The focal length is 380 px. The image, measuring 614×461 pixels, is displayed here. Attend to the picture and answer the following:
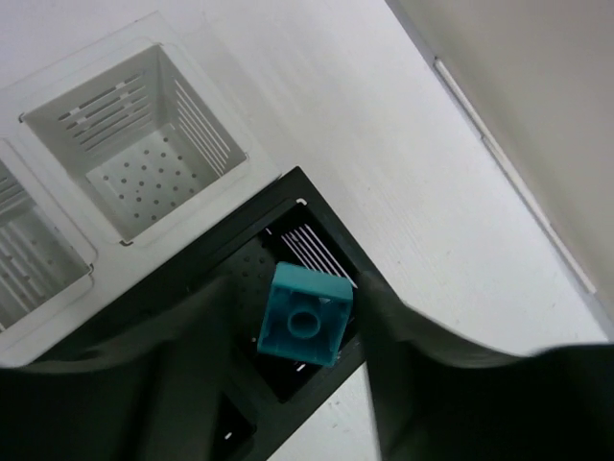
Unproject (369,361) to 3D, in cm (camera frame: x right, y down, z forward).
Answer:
(2.0, 4.2, 12.4)

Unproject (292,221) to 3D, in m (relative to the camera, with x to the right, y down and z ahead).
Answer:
(-0.010, -0.007, 0.237)

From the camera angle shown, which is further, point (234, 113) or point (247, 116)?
point (247, 116)

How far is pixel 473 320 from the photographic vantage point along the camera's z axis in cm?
38.1

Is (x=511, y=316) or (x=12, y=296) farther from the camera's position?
(x=511, y=316)

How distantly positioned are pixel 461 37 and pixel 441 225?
194mm

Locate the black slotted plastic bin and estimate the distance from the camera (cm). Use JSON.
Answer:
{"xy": [325, 212], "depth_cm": 20.8}

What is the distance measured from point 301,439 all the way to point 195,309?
264 mm

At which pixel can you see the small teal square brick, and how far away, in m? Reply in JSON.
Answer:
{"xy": [305, 315], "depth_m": 0.147}

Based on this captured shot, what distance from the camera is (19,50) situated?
11.44 inches

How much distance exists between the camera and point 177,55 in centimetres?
19.5

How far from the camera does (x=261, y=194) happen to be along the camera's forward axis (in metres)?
0.20

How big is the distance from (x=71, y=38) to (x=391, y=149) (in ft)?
0.96

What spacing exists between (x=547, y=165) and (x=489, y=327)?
18.2cm

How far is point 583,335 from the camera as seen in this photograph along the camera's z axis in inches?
16.60

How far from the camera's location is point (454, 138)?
402 millimetres

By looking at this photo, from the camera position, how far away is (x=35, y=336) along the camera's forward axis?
164 mm

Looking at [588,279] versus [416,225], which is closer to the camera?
[416,225]

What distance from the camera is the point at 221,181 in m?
0.19
